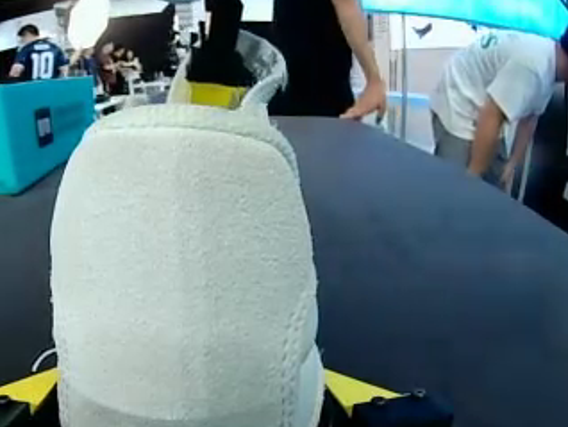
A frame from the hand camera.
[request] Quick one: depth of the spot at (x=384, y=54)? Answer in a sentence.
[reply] The camera is separated from the spot at (x=384, y=54) by 4554 millimeters.
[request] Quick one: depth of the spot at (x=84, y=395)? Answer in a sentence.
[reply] The camera is separated from the spot at (x=84, y=395) by 64 millimeters.
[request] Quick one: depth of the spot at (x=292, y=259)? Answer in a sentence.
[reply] The camera is separated from the spot at (x=292, y=259) by 76 millimeters.
